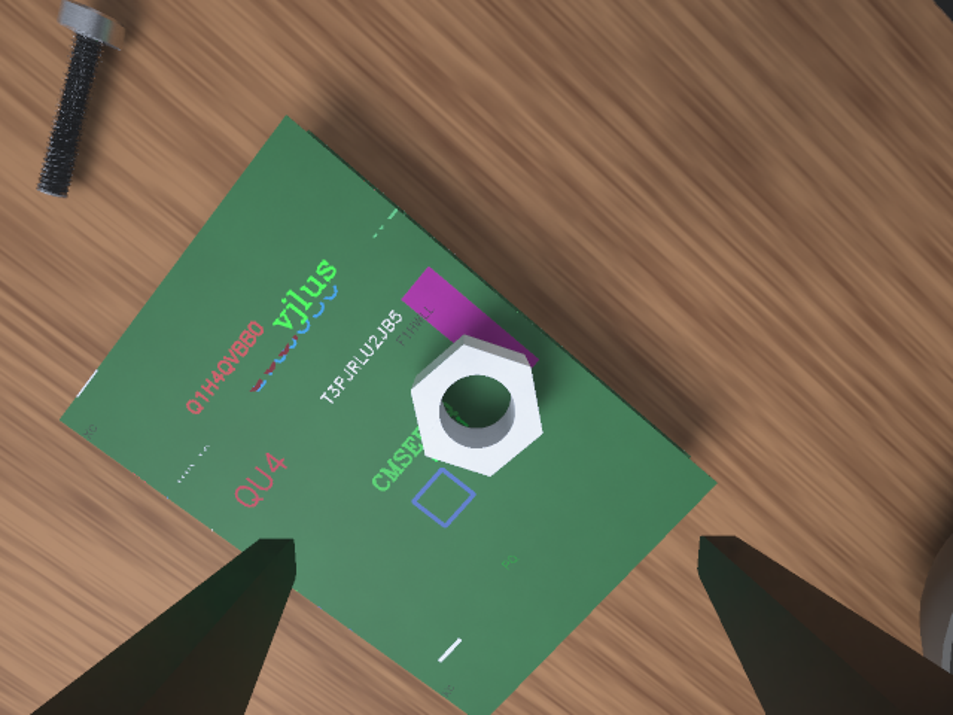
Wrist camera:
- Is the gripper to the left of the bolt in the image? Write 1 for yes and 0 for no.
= 0
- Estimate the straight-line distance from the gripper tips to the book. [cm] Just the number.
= 11.0
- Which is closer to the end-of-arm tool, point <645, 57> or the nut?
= nut
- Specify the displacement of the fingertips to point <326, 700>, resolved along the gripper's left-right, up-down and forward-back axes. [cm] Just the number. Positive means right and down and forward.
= [-7.0, 14.3, 12.0]
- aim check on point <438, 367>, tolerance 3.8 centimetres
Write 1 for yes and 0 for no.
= 1
